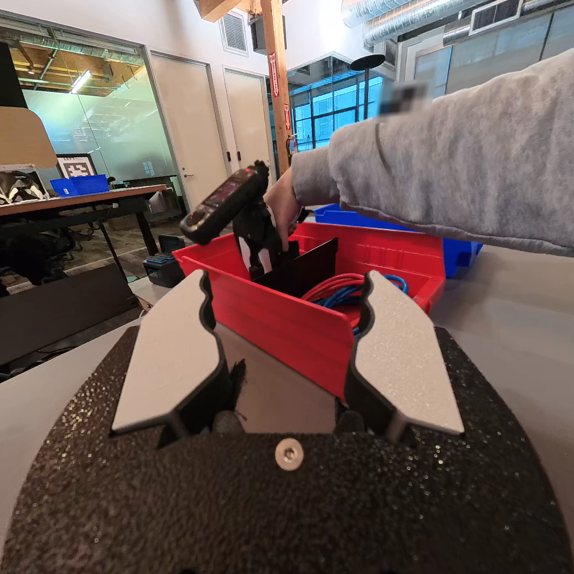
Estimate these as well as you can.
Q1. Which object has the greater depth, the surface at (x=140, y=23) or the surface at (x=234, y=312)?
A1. surface at (x=140, y=23)

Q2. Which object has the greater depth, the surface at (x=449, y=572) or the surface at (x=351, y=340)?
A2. surface at (x=351, y=340)

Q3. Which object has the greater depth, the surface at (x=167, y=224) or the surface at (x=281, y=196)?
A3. surface at (x=167, y=224)

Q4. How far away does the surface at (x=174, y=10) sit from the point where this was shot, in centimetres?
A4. 320.0

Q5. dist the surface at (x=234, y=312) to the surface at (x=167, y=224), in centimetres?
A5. 494.2

